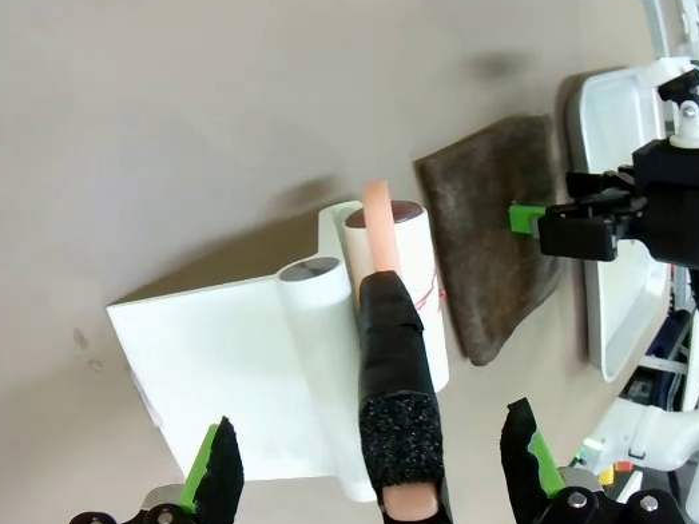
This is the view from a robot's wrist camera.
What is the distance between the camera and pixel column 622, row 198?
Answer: 12.6 inches
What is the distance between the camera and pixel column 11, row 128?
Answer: 6.4 inches
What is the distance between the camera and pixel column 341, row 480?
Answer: 7.8 inches
